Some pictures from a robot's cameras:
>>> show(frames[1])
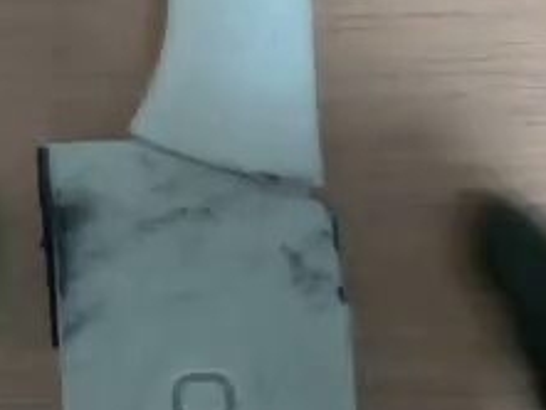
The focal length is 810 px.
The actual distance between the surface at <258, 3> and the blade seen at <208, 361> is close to 2.3 in.
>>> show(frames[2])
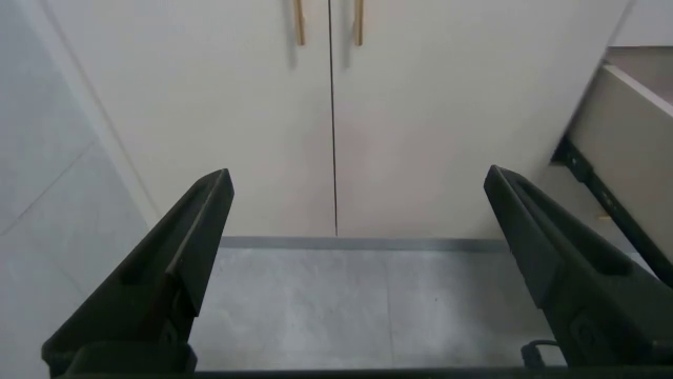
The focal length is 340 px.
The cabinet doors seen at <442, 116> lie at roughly 23.3 in from the camera.
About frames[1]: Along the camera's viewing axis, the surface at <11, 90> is 5.7 in out.
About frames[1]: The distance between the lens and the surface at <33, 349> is 5.4 in.
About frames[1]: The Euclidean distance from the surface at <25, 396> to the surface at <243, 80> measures 2.6 in.
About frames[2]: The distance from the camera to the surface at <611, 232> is 30.0 in.
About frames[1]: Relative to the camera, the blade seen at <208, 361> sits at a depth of 4.7 in.
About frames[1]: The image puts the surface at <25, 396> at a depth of 5.3 in.
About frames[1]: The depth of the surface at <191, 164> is 5.0 in.
